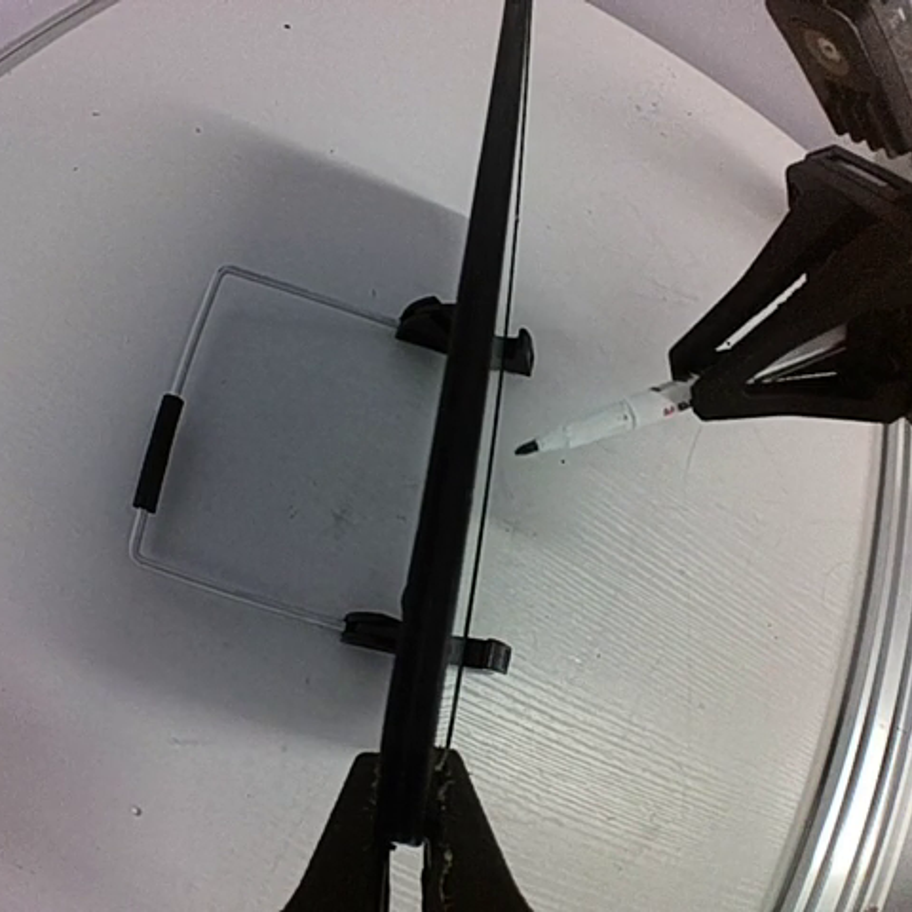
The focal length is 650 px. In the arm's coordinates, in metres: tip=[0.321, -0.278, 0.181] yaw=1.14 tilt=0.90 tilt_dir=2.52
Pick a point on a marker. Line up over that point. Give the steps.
Marker: at (667, 399)
Going straight down, the gripper lands at: (315, 739)
Gap right in the picture ≈ 0.080 m
Gap up in the picture ≈ 0.093 m
Picture right, in the arm's axes = (cos(yaw), sin(yaw)) = (cos(1.14), sin(1.14)) = (0.418, 0.909)
Picture up, in the arm's axes = (-sin(yaw), cos(yaw)) = (-0.909, 0.418)
Move = gap right * picture right + gap up * picture up = 0.080 * (0.418, 0.909) + 0.093 * (-0.909, 0.418) = (-0.051, 0.112) m
Goal = tip + move = (0.321, -0.278) + (-0.051, 0.112) = (0.270, -0.166) m
Distance to move = sqrt((-0.051)^2 + 0.112^2) = 0.123 m
Already lined up (within 0.02 m)? 0.123 >= 0.02, so no
